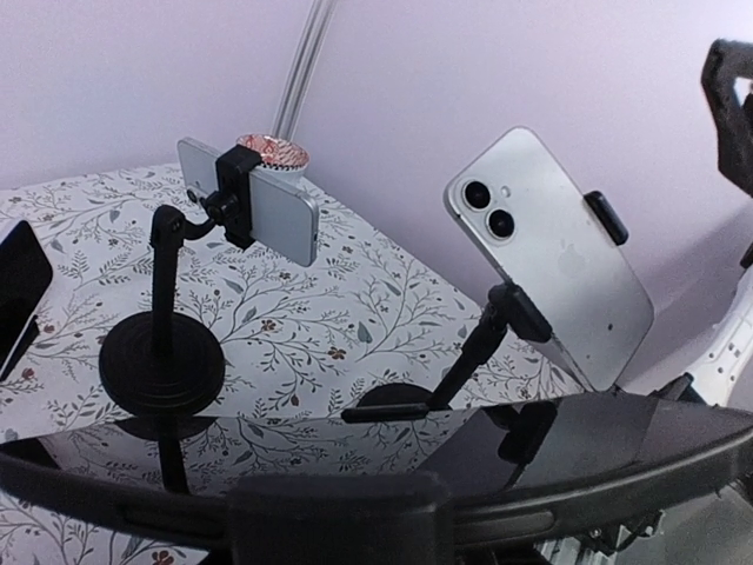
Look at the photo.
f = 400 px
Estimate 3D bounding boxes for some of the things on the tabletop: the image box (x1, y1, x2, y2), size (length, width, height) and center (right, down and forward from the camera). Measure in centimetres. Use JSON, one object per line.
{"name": "black phone stand", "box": [99, 146, 261, 417], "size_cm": [12.8, 9.9, 17.4], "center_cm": [-14.4, 0.7, 26.5]}

